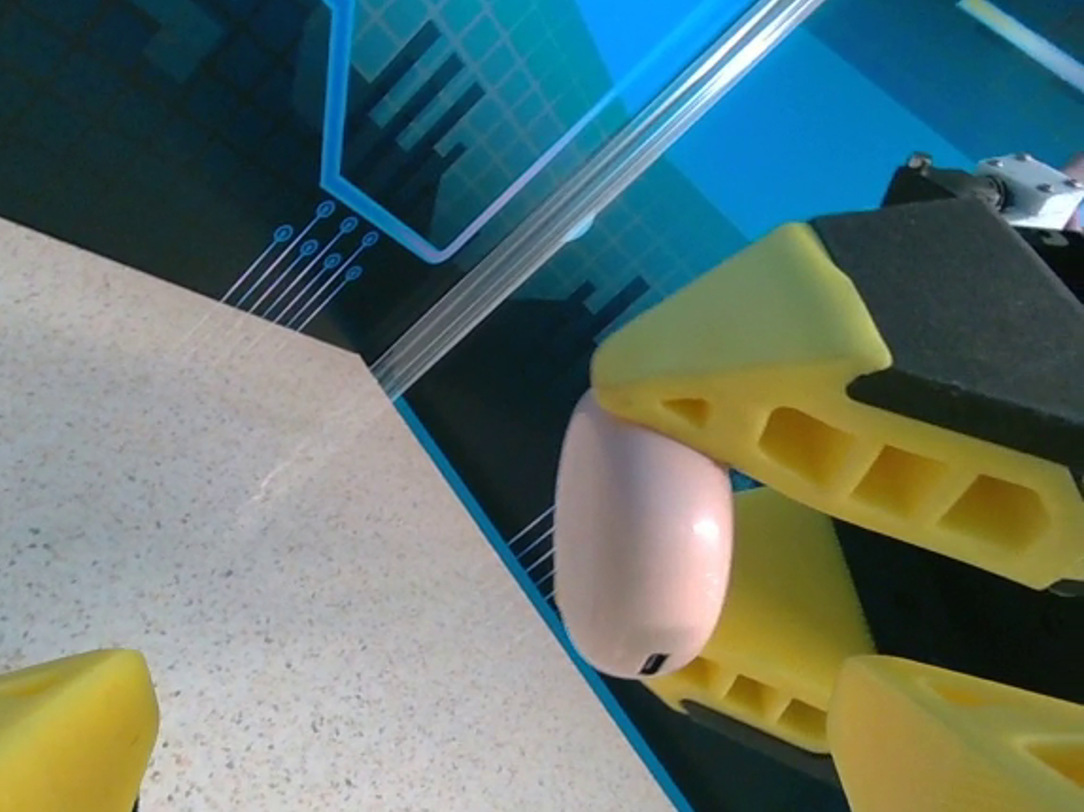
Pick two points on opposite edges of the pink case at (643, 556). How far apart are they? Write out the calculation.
Physical size ~ 3.7 cm
Endpoints: (643, 427), (643, 675)
Size in the image = 675 - 427 = 248 px
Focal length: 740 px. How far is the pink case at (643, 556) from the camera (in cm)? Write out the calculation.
Depth = focal length * physical size / size in the image = 740 * 3.7 / 248 = 11.0 cm
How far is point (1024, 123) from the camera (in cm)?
68.1
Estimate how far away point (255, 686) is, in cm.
36.5
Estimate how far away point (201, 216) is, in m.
0.58
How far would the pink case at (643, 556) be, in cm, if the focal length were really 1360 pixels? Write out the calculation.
Depth = focal length * physical size / size in the image = 1360 * 3.7 / 248 = 20.3 cm
